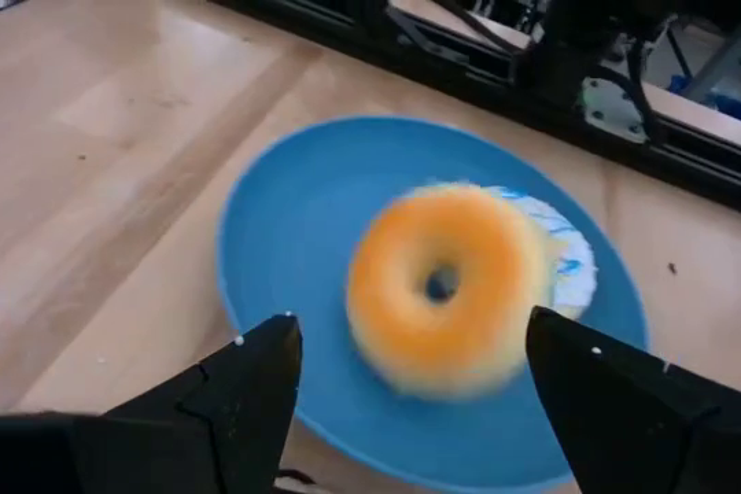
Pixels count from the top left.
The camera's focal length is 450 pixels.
Does the TCP fall short of the white-iced donut at <566, 261> after 0.13 metres along its heading?
(A) No (B) Yes
Answer: (A)
How much approach distance remains between the fingertips and the orange donut at <442, 291>?
(A) 0.058 metres (B) 0.125 metres
Answer: (A)
Operator check: the white-iced donut at <566, 261> left or right of TCP?
(A) right (B) left
Answer: (A)
